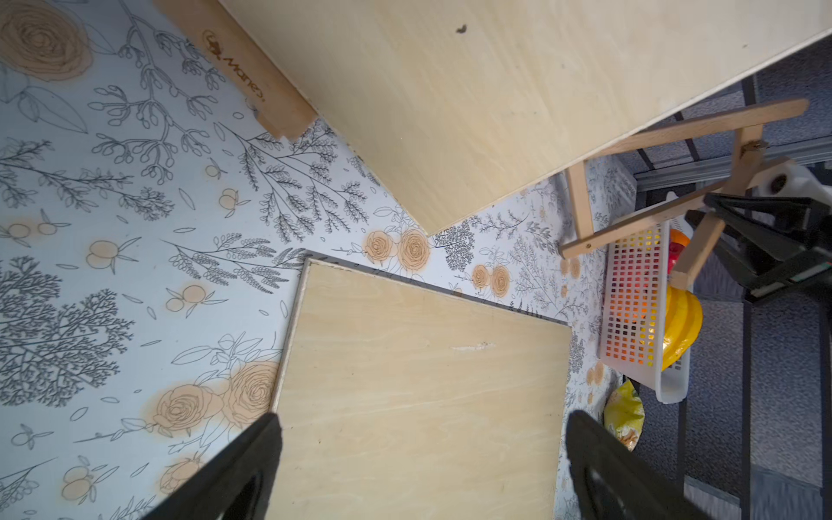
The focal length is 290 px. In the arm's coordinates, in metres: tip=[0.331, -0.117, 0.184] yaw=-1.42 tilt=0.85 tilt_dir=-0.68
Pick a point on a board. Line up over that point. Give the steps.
Board: pixel (417, 407)
Going straight down, the gripper lands at: (282, 342)
Gap right in the picture ≈ 0.127 m
Gap up in the picture ≈ -0.076 m
Picture right, in the arm's axes = (cos(yaw), sin(yaw)) = (cos(-1.42), sin(-1.42)) = (0.150, -0.989)
Picture up, in the arm's axes = (-sin(yaw), cos(yaw)) = (0.989, 0.150)
Move = gap right × picture right + gap up × picture up = 0.127 × (0.150, -0.989) + (-0.076) × (0.989, 0.150) = (-0.056, -0.137) m
Goal = tip + move = (0.331, -0.117) + (-0.056, -0.137) = (0.275, -0.254) m
Length of the move = √((-0.056)² + (-0.137)²) = 0.148 m
Already lined up (within 0.02 m)? 0.148 ≥ 0.02, so no
